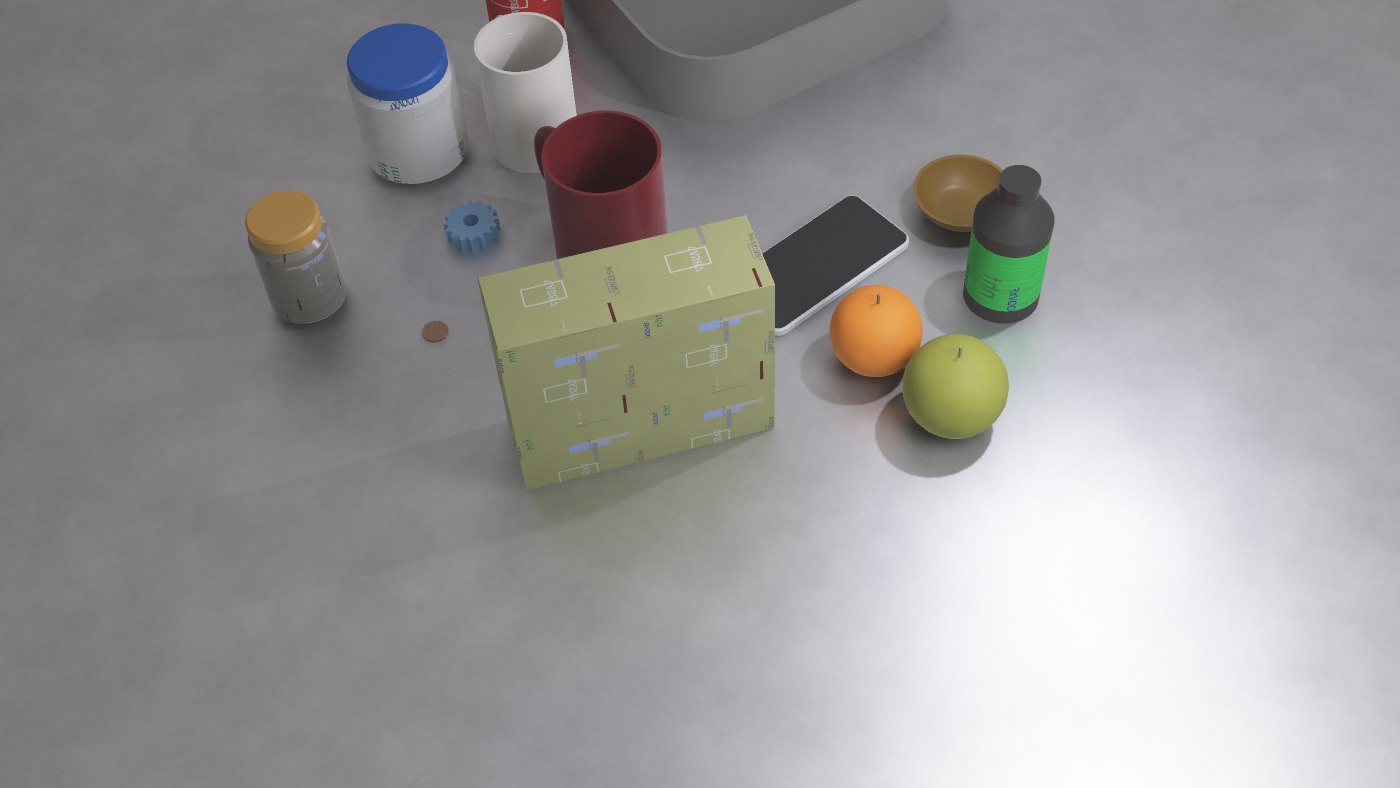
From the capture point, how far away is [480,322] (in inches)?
51.42

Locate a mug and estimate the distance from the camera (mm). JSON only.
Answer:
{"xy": [524, 91], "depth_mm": 1329}

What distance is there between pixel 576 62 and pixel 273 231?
0.36 m

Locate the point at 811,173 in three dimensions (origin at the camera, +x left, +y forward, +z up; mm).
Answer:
(-93, 1391, 184)

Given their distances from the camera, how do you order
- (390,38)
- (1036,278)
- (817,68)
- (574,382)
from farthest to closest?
(817,68) → (390,38) → (1036,278) → (574,382)

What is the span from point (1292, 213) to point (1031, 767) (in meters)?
0.55

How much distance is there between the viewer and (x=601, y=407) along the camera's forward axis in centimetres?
115.6

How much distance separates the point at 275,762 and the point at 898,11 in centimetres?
81.2

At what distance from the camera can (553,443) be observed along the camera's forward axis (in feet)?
3.85

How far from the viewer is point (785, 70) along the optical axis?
55.94 inches

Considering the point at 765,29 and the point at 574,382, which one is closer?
the point at 574,382

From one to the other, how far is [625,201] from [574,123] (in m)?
0.09

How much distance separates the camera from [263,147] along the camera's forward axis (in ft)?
4.70

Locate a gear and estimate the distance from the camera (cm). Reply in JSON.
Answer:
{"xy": [472, 226], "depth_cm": 134.8}

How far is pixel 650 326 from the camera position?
3.618ft

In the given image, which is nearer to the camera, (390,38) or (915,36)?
(390,38)

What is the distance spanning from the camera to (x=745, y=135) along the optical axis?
1.42 meters

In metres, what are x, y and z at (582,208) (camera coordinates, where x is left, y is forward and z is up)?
(0.088, 1.245, 0.138)

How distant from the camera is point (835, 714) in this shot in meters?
1.09
